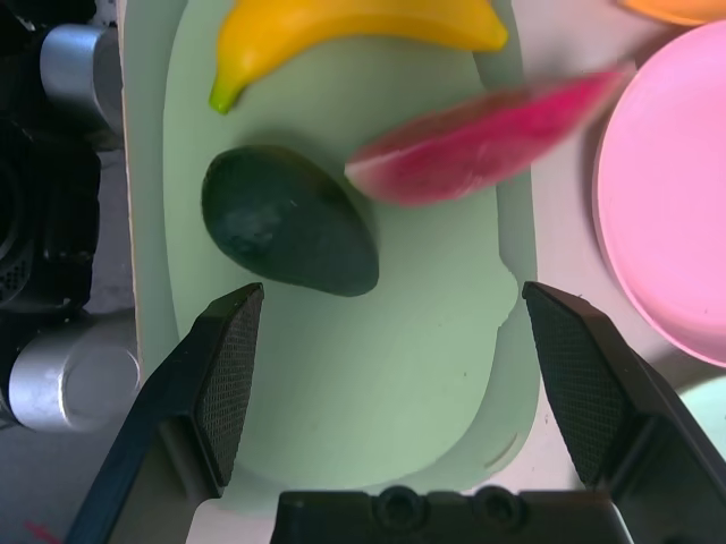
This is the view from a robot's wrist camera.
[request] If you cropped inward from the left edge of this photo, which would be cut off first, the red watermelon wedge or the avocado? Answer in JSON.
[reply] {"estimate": "the avocado"}
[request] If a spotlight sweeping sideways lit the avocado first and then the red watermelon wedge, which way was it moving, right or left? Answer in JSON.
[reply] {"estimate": "right"}
